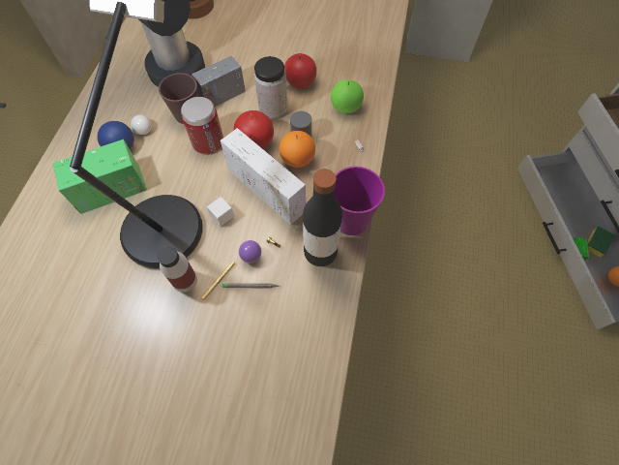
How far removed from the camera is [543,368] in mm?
1395

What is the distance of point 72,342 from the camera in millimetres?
711

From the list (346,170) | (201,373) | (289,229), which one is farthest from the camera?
(289,229)

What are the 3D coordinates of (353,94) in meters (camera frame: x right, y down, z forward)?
(0.088, -0.277, 0.880)

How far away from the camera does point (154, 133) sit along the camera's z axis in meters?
0.907

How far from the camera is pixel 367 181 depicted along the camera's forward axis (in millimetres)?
758

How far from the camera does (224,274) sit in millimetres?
759

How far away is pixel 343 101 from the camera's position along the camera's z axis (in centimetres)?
88.5

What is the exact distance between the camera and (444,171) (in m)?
1.740

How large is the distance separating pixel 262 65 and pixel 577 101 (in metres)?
1.676

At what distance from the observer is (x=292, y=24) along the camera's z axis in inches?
41.72

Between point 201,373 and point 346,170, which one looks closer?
point 201,373

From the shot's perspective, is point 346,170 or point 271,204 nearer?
point 346,170

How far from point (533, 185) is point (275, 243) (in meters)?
1.266

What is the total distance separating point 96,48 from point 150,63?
1.349 meters

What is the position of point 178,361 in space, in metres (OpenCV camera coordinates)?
(-0.209, 0.205, 0.697)

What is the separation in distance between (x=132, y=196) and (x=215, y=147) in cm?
18.4
